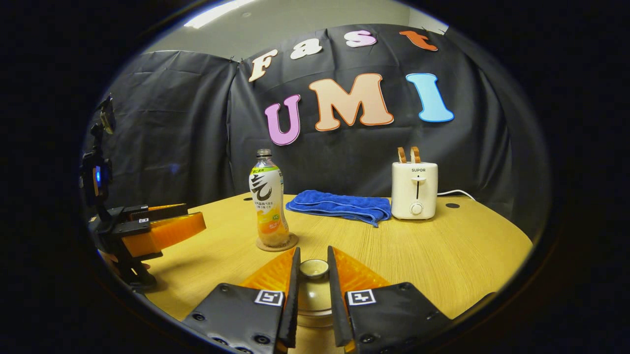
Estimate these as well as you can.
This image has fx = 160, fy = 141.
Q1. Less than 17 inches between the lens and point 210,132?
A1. No.

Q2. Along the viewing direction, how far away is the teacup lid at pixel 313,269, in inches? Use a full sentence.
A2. Seen from the camera, the teacup lid at pixel 313,269 lies at a depth of 4.4 inches.

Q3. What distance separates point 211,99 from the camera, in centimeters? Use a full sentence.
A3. The distance from the camera to point 211,99 is 94.2 centimeters.

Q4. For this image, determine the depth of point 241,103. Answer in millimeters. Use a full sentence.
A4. Point 241,103 sits 1019 millimeters from the camera.

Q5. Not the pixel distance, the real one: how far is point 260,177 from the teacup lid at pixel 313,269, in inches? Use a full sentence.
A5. As the crow flies, point 260,177 to the teacup lid at pixel 313,269 is 7.9 inches.

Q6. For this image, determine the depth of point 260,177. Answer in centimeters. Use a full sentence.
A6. Point 260,177 is at a depth of 26.4 centimeters.

